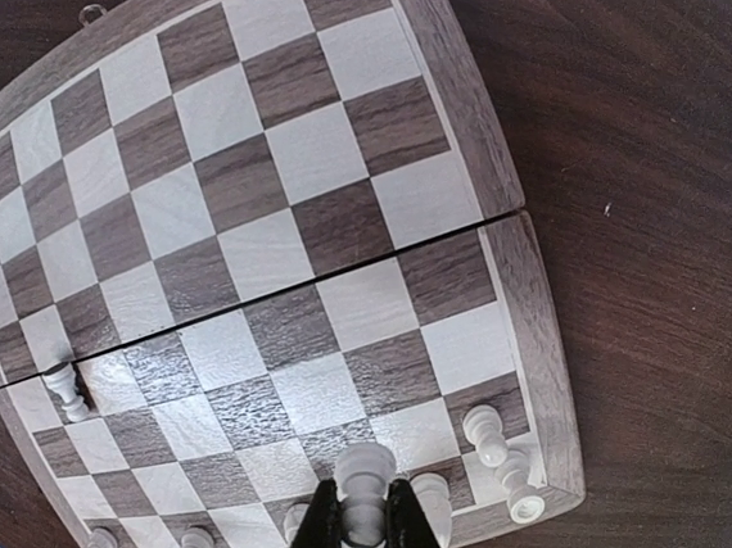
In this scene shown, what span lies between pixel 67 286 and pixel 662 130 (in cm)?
28.5

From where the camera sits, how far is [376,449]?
0.103 metres

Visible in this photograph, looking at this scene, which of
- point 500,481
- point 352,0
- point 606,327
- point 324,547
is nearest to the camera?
point 324,547

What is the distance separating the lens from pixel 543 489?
171 millimetres

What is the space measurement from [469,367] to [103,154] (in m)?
0.172

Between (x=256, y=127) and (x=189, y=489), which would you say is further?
(x=189, y=489)

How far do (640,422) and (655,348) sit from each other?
1.64 inches

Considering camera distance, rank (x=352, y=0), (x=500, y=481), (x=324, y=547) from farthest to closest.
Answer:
(x=500, y=481) > (x=352, y=0) > (x=324, y=547)

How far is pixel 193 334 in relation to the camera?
0.164 meters

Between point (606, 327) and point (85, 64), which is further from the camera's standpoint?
point (606, 327)

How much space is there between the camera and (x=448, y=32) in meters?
0.142

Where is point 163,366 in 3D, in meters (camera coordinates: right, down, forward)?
(-0.085, 0.039, 0.167)

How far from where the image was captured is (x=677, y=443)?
19.2cm

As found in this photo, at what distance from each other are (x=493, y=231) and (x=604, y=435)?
0.430 ft

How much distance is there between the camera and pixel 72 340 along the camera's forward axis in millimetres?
168

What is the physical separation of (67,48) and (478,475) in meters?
0.266

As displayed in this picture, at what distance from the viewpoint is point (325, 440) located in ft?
0.556

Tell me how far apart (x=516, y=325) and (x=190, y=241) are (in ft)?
0.422

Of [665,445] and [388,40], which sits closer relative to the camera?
[388,40]

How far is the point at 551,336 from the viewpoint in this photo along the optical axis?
15.9cm

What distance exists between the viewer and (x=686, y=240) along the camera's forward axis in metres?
0.175

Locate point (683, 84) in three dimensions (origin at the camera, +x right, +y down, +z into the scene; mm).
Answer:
(159, -93, 163)

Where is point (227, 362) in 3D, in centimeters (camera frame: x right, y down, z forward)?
(-5.5, 3.5, 16.5)
